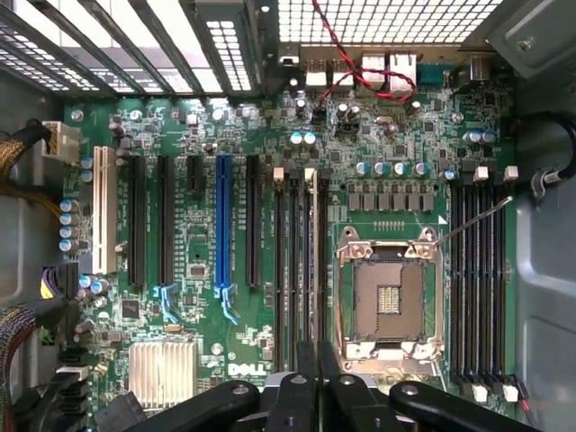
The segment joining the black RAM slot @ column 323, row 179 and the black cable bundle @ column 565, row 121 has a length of fourteen centimetres.
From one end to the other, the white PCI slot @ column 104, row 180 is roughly eight centimetres.
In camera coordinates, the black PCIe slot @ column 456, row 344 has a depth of twenty-five centimetres.
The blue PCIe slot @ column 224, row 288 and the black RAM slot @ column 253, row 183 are seven centimetres apart.
